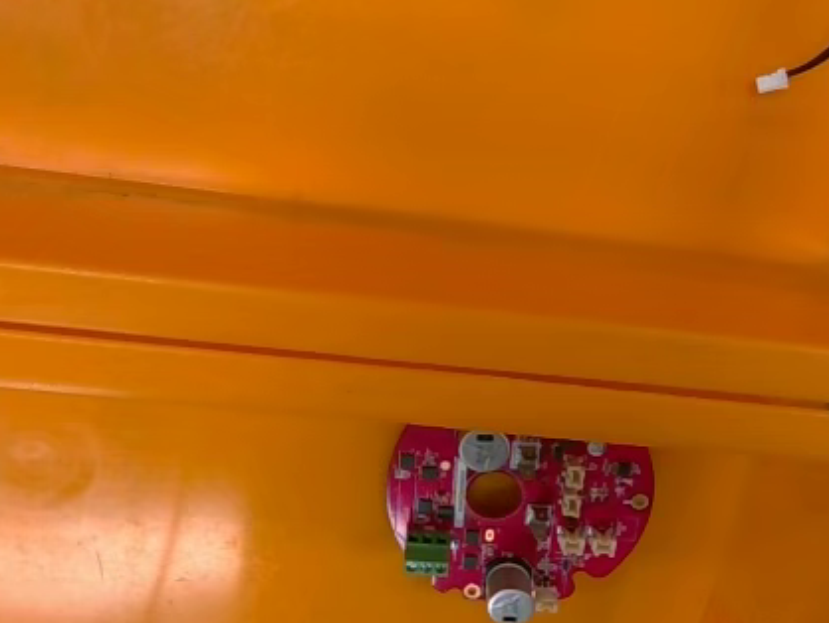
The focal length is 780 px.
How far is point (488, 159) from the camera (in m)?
0.236
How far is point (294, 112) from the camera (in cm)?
22.6
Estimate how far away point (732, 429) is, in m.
0.201
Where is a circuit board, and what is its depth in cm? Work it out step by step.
Location: (449, 514)
Edges: (389, 509), (644, 531)
Apparent size = √((644 − 389)² + (531 − 509)²) = 256 px
Physical size ≈ 8.9 cm
Depth = focal length × physical size / apparent size = 780 × 8.9 / 256 = 27.1 cm
